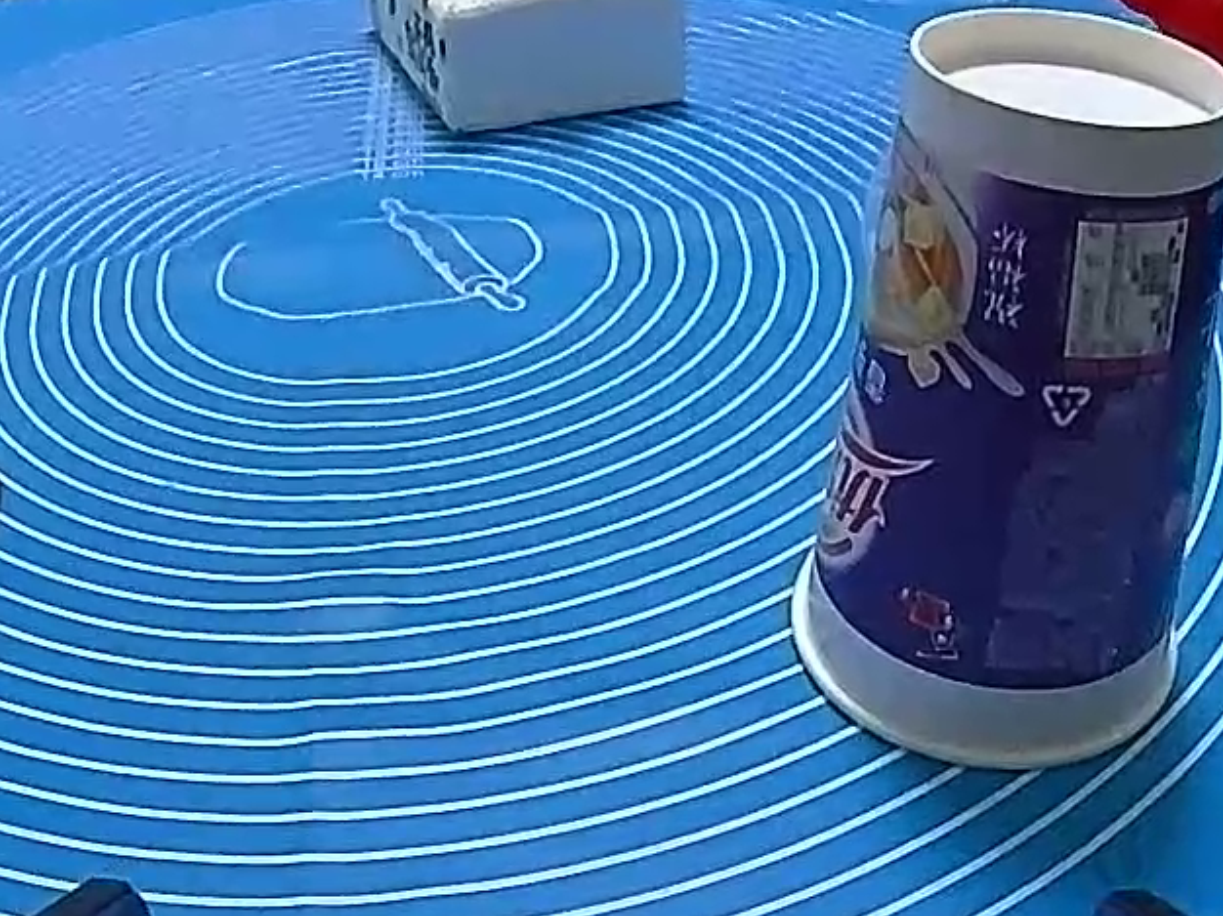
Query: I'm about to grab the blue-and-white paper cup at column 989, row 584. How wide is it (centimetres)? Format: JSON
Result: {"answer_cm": 6}
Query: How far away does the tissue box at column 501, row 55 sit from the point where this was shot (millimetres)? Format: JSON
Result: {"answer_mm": 476}
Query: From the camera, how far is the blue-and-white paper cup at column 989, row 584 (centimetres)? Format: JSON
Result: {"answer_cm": 25}
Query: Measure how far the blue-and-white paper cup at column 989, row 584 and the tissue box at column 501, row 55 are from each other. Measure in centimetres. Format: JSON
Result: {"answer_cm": 31}
